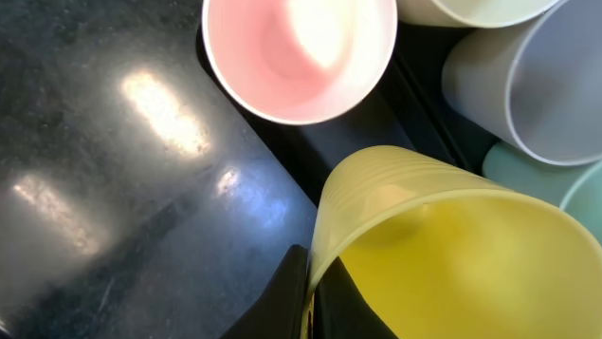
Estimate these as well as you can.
The depth of the grey cup at (x=538, y=84) is 19 centimetres.
The surface at (x=132, y=131) has a depth from the camera of 21 centimetres.
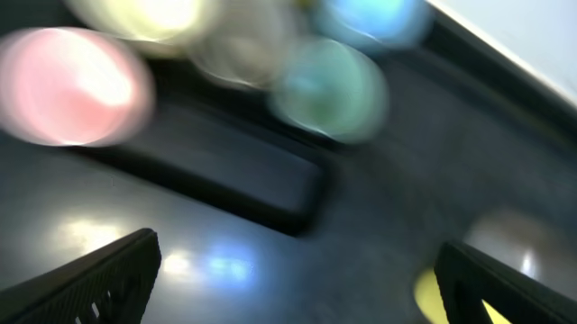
The depth of the pink cup at (x=73, y=85) is 20 centimetres.
The tray at (x=233, y=175) has a depth from the camera of 31 centimetres.
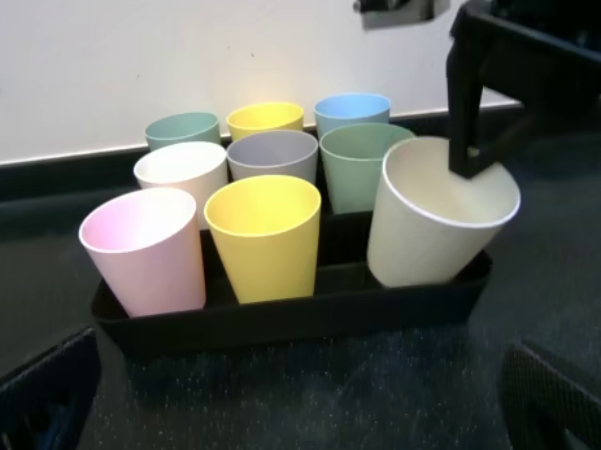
The depth of the black tray at (x=299, y=313) is 27 centimetres.
The white wall at (x=65, y=60) has a depth from the camera of 43 centimetres.
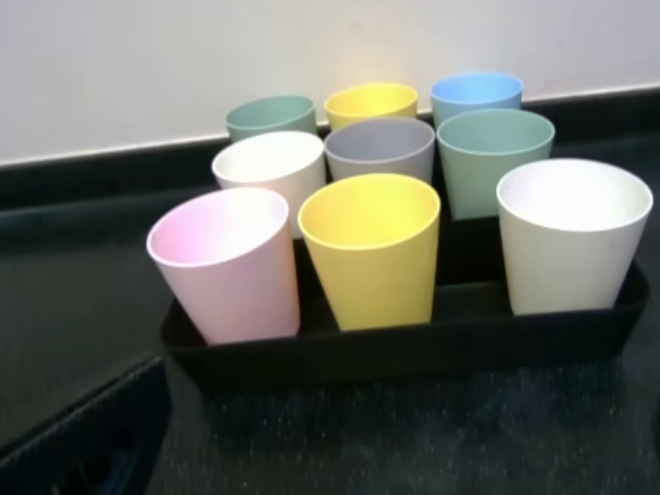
The depth of the wall at (x=363, y=30) is 44 centimetres.
The surface at (x=626, y=461) has a depth from the camera of 22 centimetres.
